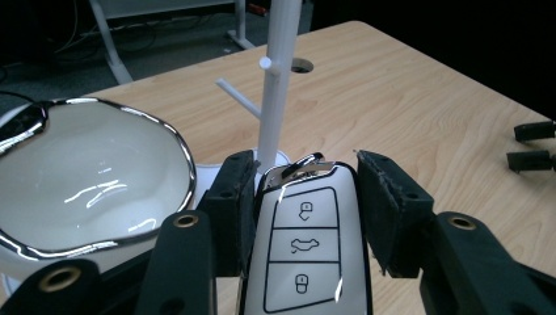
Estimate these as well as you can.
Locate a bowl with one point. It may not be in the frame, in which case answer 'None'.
(85, 177)
